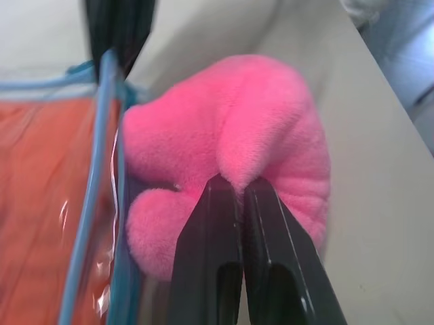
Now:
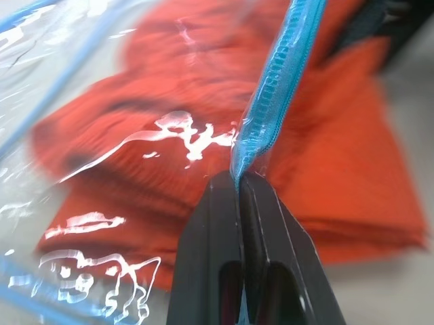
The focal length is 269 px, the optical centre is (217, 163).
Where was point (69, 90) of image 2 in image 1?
out of view
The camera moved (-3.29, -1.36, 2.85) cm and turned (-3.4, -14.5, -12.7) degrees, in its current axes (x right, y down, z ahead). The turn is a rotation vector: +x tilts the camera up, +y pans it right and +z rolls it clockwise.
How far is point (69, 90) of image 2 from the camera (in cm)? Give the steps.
In image 1: out of view, so can't triangulate
Depth ~ 19.9 cm
